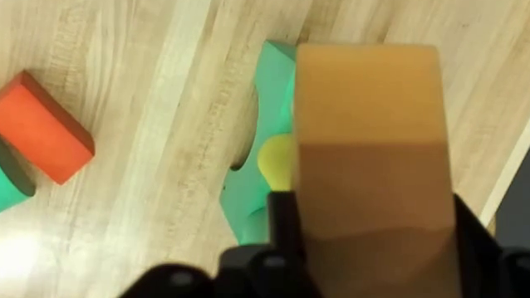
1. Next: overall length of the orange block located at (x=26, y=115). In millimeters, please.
78 millimetres
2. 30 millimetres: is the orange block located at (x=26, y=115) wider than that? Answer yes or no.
yes
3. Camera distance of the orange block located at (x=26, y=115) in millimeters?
431 millimetres
